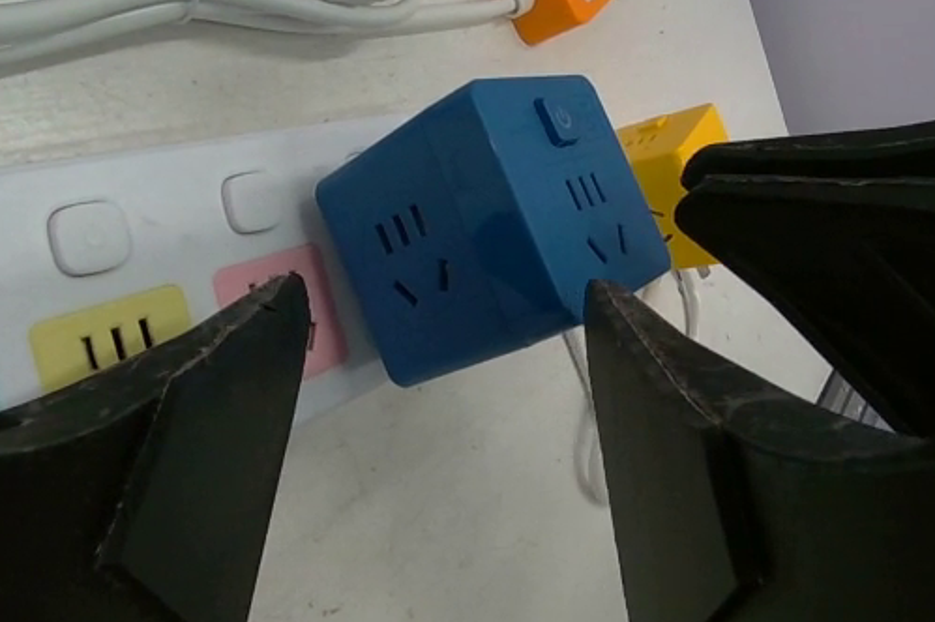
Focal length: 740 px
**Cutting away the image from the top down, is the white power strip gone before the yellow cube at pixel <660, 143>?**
No

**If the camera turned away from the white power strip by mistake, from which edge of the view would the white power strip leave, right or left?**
Left

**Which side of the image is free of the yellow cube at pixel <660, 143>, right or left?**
Left

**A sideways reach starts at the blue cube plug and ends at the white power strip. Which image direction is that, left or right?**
Left

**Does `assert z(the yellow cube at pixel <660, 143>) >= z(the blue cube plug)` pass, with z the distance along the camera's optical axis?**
Yes

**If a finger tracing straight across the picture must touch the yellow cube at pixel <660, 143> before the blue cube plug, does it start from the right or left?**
Right

